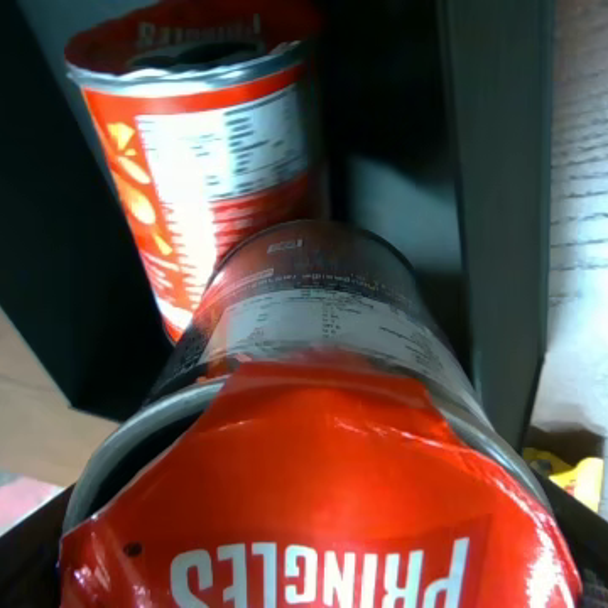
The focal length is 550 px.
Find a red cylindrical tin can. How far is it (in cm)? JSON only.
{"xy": [196, 112], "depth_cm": 12.1}
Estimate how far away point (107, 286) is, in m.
0.261
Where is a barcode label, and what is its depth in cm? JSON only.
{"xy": [227, 152], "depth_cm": 12.9}
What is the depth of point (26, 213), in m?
0.225
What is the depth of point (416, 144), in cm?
17.8
